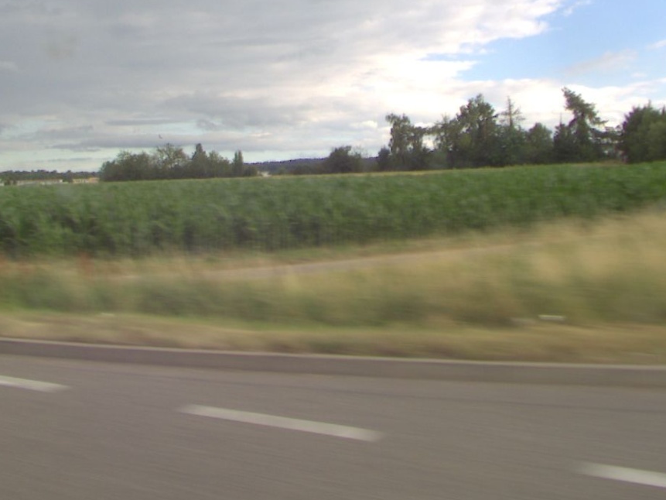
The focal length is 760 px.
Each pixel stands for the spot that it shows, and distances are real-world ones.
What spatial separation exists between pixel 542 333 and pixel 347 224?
1555 cm

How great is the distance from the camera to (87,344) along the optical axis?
7714mm

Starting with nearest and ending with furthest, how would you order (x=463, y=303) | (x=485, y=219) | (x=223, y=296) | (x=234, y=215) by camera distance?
(x=463, y=303), (x=223, y=296), (x=234, y=215), (x=485, y=219)

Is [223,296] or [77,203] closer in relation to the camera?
[223,296]

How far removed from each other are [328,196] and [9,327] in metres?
18.2

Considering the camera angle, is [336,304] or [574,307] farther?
[336,304]

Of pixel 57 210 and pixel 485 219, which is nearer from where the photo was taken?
pixel 57 210

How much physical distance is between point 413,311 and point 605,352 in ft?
13.1

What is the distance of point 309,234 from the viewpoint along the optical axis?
77.2 feet

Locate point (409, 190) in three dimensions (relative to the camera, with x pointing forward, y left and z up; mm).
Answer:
(31244, -3026, 2352)

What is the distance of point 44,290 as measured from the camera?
12535mm

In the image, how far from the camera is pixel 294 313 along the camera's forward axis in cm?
1071

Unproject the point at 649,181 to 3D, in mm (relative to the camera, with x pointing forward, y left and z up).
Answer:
(32923, -12872, 2778)

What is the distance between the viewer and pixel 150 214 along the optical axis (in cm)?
2152

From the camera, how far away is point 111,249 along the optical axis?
21830mm

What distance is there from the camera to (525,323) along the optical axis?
9.22 metres

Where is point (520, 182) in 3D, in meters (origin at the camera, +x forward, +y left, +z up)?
(31.44, -7.41, 2.66)

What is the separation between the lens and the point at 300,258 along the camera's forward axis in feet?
70.7

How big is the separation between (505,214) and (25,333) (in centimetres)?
2133

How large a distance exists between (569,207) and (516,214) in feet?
8.15

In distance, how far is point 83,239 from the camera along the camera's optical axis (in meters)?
21.1

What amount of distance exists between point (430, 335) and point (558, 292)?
2.76 m

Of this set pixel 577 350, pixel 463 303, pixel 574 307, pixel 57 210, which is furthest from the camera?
pixel 57 210
